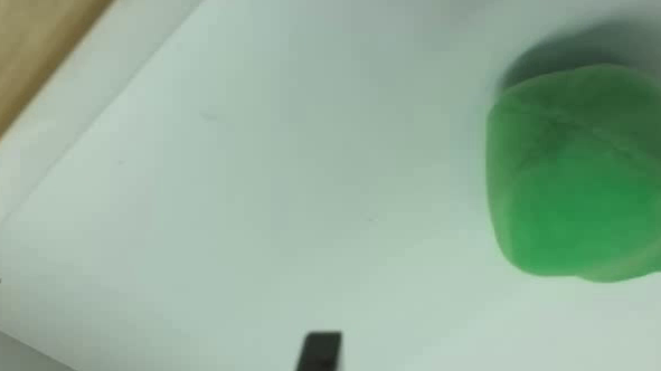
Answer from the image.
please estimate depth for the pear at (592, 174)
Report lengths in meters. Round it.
about 0.22 m
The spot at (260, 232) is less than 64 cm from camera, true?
yep
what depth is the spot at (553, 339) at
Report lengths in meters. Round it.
about 0.34 m
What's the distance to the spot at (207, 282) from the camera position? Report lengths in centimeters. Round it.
about 32 cm
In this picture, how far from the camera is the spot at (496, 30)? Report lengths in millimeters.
about 254 mm
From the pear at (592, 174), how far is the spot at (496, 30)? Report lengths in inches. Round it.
about 2 in
